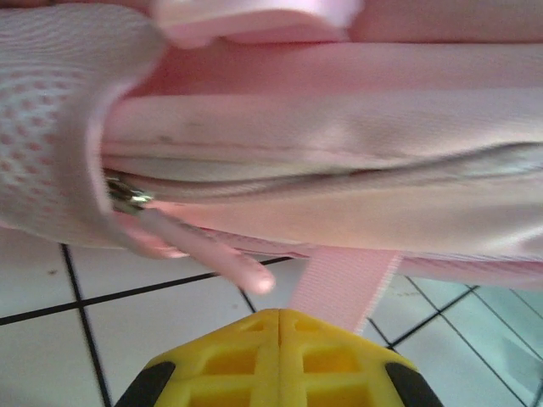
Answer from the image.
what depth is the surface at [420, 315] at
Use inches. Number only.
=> 12.3
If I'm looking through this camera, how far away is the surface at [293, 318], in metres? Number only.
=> 0.084
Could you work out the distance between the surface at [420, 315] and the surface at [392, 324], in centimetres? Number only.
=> 4.6
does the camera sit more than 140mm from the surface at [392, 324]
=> Yep
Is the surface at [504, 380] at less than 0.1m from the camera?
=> Nope
